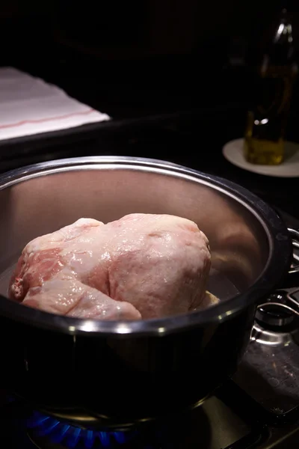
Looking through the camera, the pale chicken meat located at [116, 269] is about 72.5cm away.
